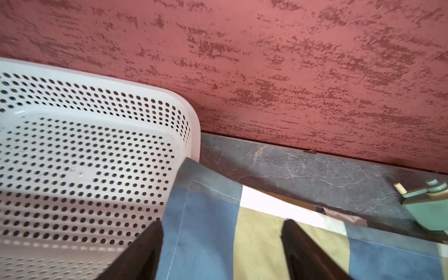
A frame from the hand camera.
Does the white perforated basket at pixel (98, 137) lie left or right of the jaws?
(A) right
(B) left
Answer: (B)
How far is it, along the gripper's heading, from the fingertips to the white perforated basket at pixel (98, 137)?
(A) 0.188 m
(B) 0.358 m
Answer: (A)
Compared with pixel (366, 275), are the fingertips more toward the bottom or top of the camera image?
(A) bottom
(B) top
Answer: (B)
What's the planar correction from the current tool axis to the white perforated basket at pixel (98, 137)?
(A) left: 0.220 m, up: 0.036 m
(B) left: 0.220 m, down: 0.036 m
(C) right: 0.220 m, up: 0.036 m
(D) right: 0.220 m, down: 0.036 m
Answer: (B)
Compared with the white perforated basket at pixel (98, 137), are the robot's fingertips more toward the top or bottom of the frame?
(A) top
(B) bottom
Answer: (B)
